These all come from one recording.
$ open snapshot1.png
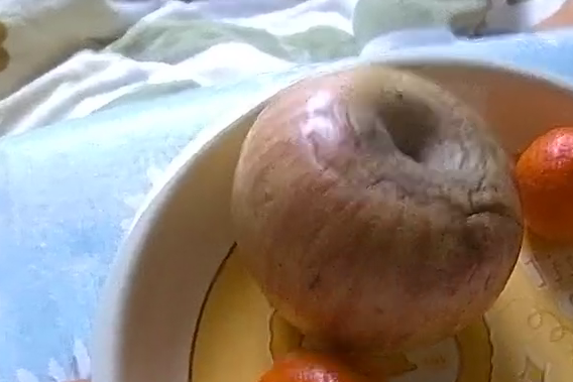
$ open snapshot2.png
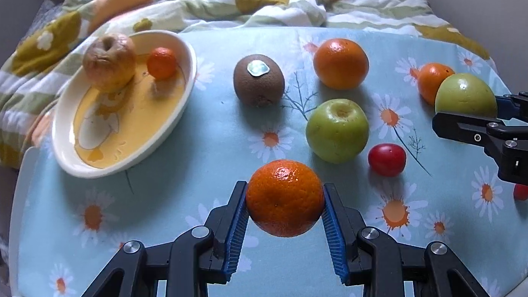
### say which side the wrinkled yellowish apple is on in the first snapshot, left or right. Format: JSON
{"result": "right"}

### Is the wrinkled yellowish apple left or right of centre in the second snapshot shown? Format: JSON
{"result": "left"}

